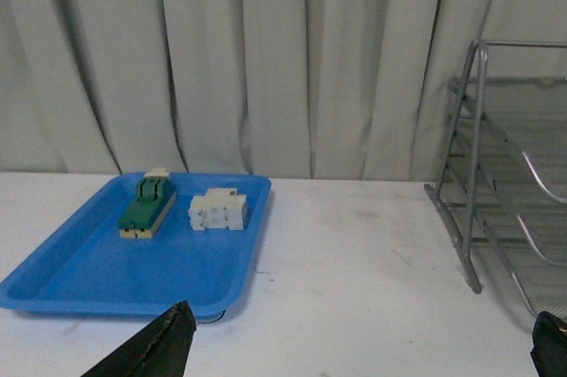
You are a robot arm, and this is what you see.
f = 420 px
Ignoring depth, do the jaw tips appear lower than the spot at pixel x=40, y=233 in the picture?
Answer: Yes.
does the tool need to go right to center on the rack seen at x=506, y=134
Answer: Yes.
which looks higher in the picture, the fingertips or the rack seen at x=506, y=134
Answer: The rack seen at x=506, y=134.
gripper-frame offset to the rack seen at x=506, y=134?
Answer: Right by 0.181 m; down by 0.068 m; forward by 0.330 m.
